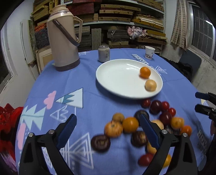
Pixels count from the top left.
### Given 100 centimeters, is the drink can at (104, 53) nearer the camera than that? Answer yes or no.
Yes.

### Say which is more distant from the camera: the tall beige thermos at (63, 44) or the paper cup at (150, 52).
That would be the paper cup.

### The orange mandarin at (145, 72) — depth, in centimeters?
It's about 29.8 centimeters away.

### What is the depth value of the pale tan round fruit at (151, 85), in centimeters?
24.9 centimeters.

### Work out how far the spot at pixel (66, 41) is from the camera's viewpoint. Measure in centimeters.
30.4 centimeters, roughly.

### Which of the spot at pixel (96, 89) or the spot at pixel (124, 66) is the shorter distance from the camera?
That's the spot at pixel (96, 89).

